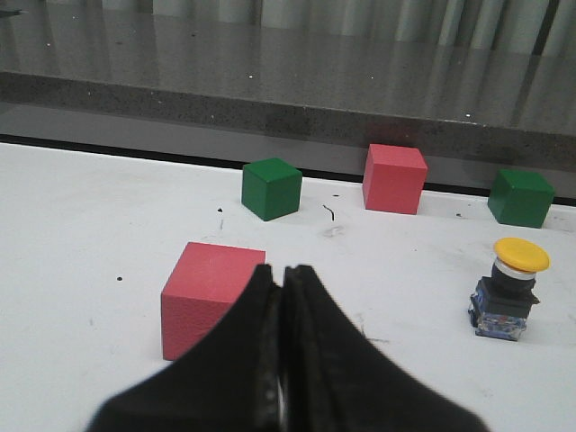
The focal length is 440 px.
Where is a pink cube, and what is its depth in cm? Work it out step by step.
Pixel: (208, 297)
Endpoints: (161, 340), (230, 246)
Apparent size = sqrt((230 - 161)^2 + (340 - 246)^2) = 117 px
Actual size: about 7.9 cm
Depth = focal length * actual size / apparent size = 440 * 7.9 / 117 = 29.7 cm
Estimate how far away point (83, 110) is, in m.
0.577
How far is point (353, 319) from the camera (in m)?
0.359
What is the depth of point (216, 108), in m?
0.559
